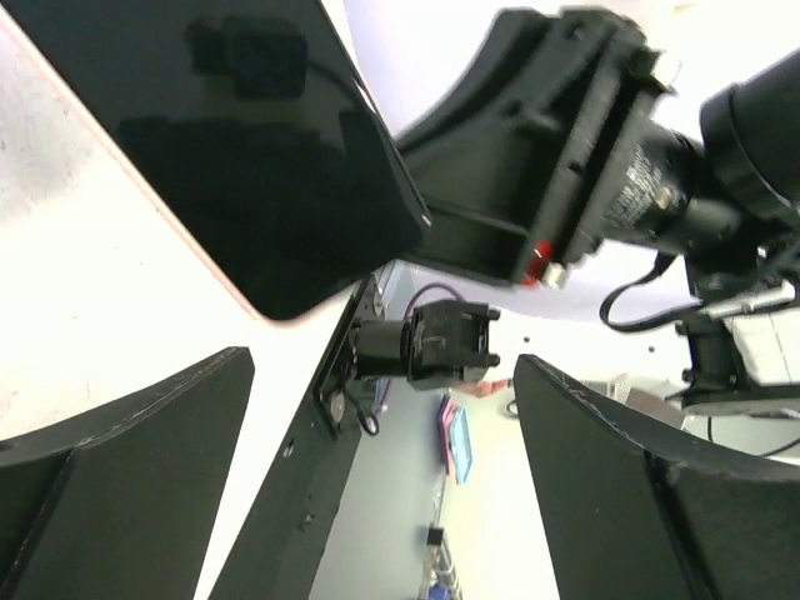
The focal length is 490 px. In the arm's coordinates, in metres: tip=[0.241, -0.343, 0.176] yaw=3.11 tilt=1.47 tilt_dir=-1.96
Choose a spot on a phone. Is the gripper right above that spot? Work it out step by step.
Phone: pixel (231, 103)
Where the gripper would land: (1, 379)
Gap right in the image ≈ -0.039 m (measured in the arm's xy plane; from this camera angle, the point appears right of the landing spot)
Gap up in the image ≈ 0.073 m
Image right, in the arm's axes = (cos(yaw), sin(yaw)) = (cos(3.11), sin(3.11)) = (-1.000, 0.032)
Image up, in the arm's axes = (-sin(yaw), cos(yaw)) = (-0.032, -1.000)
Move = gap right · image right + gap up · image up = -0.039 · (-1.000, 0.032) + 0.073 · (-0.032, -1.000) = (0.037, -0.074) m
New position = tip + move = (0.241, -0.343) + (0.037, -0.074) = (0.278, -0.417) m
Distance to move = √(0.037² + (-0.074)²) = 0.083 m
Lined up (within 0.02 m)? 0.083 ≥ 0.02, so no
